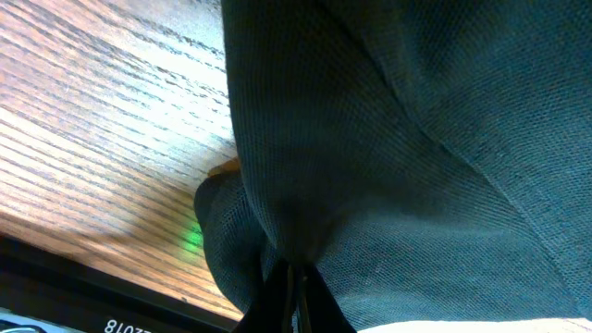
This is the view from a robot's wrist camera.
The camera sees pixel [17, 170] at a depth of 4.5 in.
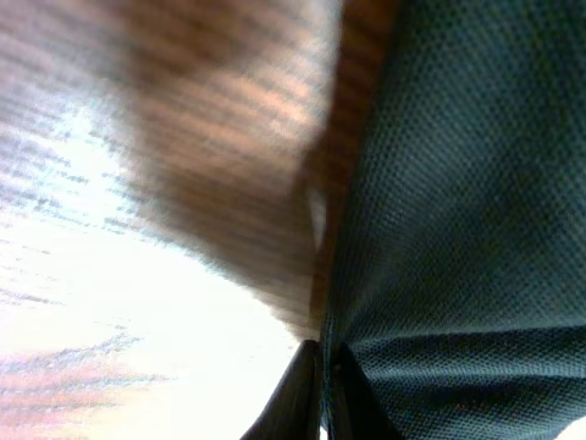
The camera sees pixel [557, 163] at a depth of 2.7 in.
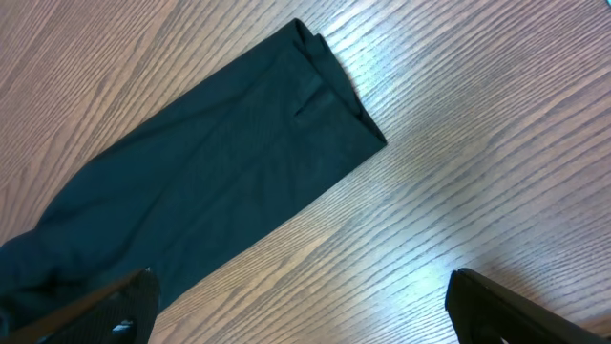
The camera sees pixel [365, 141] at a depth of 10.6 in.
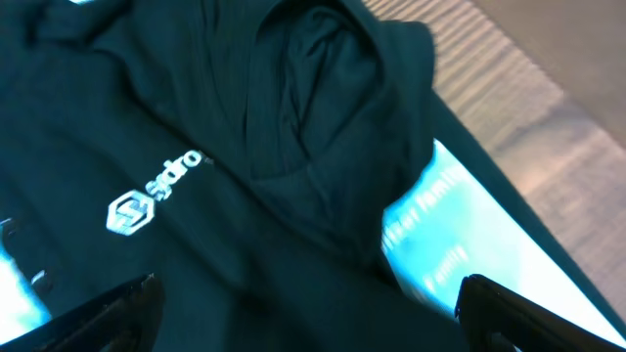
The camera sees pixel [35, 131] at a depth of 7.1 in.
